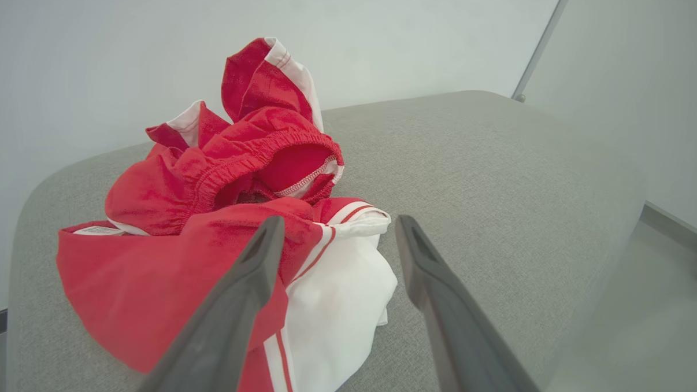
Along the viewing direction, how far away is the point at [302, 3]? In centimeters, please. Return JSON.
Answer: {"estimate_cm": 45.4}
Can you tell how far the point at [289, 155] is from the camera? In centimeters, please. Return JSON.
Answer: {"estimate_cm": 19.4}
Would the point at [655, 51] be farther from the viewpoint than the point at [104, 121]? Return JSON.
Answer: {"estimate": true}
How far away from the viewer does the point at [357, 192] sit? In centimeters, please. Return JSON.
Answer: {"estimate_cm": 30.7}
